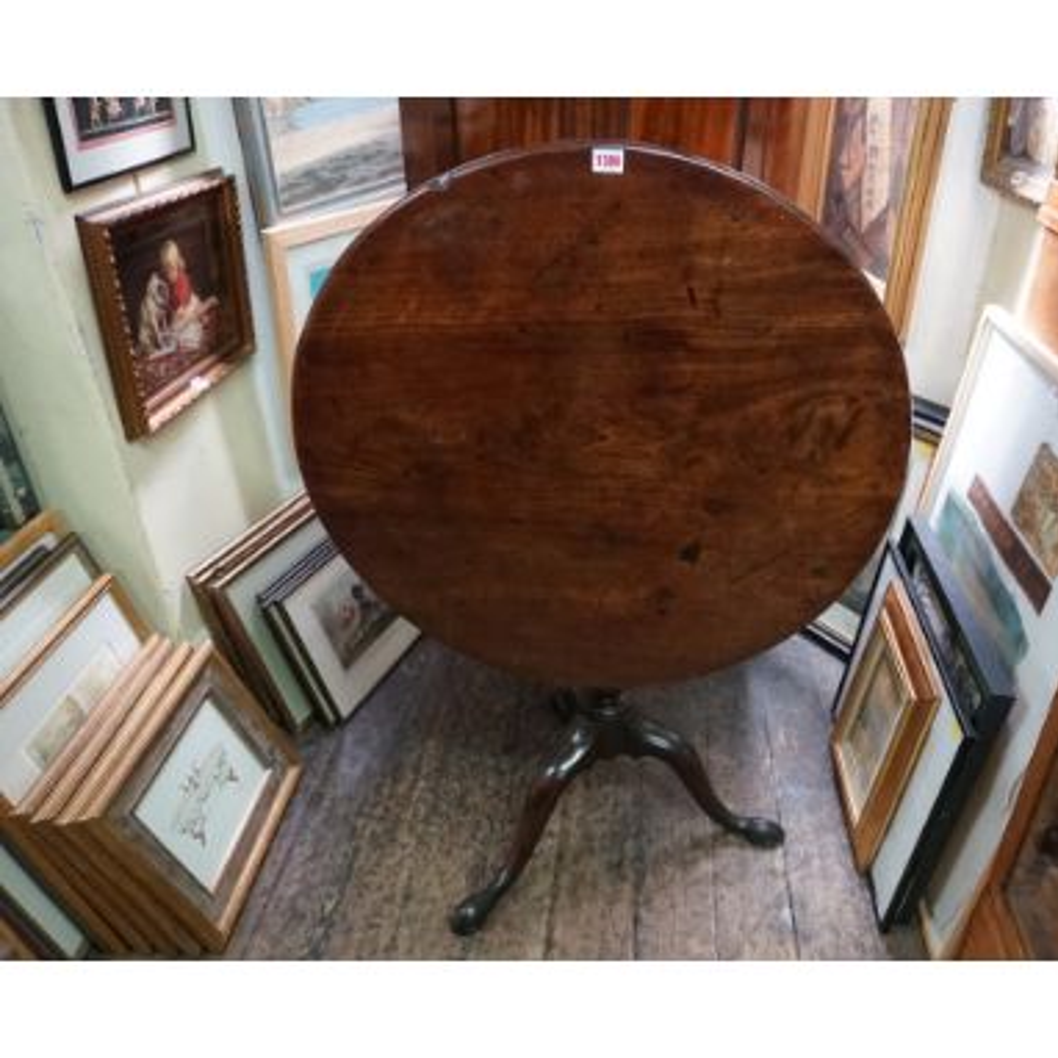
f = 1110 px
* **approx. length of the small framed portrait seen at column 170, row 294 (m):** 0.4
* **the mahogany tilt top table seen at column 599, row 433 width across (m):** 0.8
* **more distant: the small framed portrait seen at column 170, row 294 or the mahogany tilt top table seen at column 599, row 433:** small framed portrait
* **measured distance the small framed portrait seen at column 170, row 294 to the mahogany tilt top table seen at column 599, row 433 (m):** 0.9
